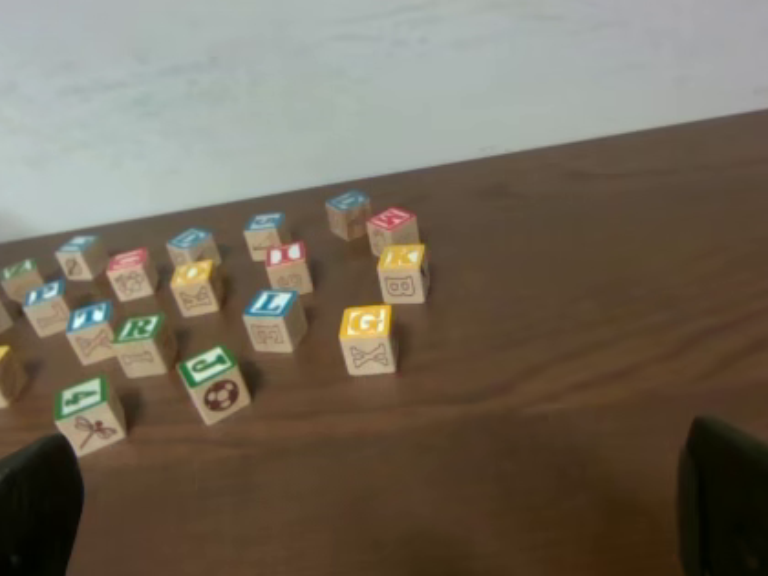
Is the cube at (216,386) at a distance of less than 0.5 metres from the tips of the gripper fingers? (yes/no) Yes.
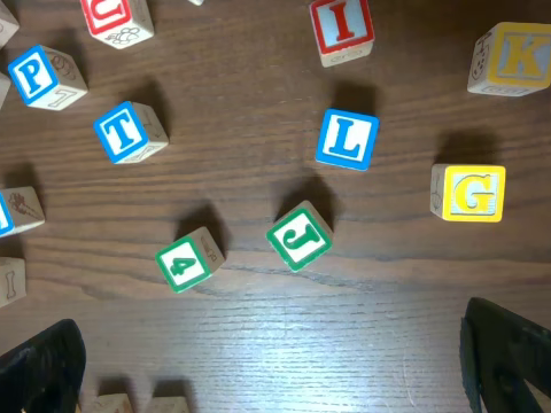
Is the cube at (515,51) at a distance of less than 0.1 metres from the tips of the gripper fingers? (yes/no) No.
